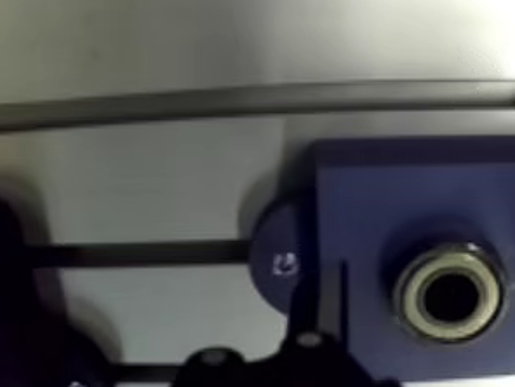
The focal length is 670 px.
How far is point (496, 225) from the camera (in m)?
0.19
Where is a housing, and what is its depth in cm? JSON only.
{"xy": [361, 210], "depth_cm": 18.6}
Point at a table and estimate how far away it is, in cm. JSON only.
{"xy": [134, 140], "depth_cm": 20.0}
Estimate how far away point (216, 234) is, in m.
0.21
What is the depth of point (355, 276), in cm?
19.5
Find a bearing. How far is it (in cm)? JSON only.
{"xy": [444, 291], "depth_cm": 19.6}
